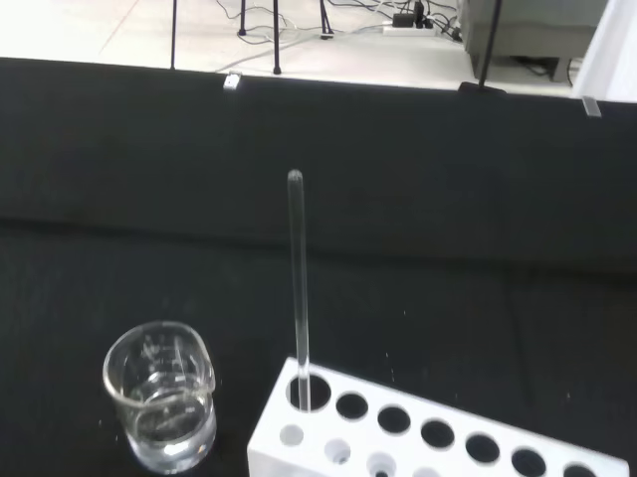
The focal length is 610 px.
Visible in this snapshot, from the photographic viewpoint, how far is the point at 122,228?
0.644 metres

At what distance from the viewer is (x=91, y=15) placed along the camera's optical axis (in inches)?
103.68

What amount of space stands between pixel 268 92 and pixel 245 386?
0.469 m

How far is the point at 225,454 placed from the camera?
1.535 feet

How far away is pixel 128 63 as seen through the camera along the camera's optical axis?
235.1 centimetres

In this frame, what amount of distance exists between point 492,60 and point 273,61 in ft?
2.917

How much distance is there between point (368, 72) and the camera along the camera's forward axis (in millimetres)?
2420

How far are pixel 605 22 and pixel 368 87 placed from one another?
96.9 centimetres

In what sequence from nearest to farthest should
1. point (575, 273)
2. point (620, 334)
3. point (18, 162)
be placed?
point (620, 334), point (575, 273), point (18, 162)

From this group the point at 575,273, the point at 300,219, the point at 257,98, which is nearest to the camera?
the point at 300,219

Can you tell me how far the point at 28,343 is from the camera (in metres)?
0.537

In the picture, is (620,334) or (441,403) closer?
(441,403)

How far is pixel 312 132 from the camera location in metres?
0.780

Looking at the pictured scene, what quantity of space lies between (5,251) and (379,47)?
2199 mm

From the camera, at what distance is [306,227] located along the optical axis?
25.72 inches

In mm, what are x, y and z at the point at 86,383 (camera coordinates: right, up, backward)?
(-196, -120, -510)

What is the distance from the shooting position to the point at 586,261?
24.75 inches

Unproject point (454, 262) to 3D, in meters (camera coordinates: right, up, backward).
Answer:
(0.136, -0.024, -0.621)

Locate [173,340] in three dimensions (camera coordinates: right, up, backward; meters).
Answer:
(-0.107, -0.073, -0.442)

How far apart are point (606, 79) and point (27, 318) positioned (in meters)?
1.471

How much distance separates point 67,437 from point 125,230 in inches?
9.22

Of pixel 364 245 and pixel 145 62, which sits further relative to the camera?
pixel 145 62
